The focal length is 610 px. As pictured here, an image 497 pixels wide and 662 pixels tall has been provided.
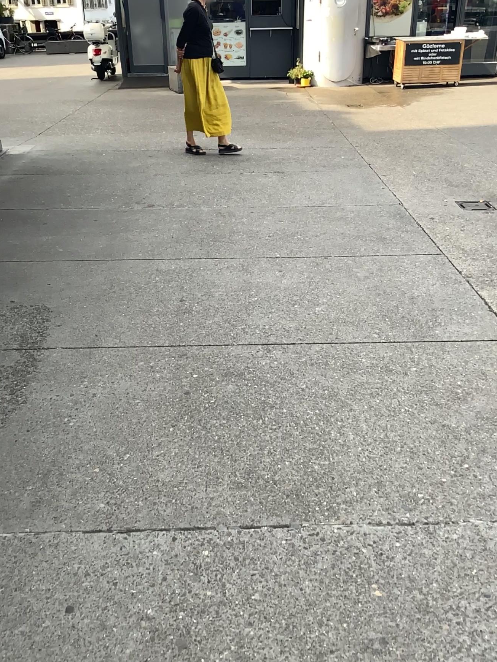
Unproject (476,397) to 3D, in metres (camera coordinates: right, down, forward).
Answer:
(0.91, 0.26, 2.42)

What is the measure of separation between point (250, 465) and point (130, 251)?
222cm

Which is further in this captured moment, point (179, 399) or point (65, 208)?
point (65, 208)

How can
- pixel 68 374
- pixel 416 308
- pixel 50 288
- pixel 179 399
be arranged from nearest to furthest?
1. pixel 179 399
2. pixel 68 374
3. pixel 416 308
4. pixel 50 288

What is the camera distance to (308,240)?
4.09 meters

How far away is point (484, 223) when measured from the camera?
432cm

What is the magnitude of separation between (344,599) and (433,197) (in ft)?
13.1

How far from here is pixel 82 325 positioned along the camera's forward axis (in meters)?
3.04

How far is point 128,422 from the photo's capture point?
232 centimetres

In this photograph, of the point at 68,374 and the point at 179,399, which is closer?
the point at 179,399

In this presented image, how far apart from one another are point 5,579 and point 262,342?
59.5 inches

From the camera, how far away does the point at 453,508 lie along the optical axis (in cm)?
189

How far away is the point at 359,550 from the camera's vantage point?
69.2 inches

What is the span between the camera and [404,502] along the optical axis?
75.5 inches

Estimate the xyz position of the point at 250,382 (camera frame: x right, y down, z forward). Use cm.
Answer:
(1, 22, 255)

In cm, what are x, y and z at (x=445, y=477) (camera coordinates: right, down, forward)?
(65, 48, 201)

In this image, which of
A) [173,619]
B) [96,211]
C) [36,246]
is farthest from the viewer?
[96,211]

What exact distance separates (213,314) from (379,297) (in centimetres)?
90

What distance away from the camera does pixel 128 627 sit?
1.55 m

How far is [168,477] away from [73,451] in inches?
14.8

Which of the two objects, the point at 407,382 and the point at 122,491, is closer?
the point at 122,491

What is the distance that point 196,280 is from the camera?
3519mm

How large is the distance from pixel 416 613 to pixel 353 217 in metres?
3.35
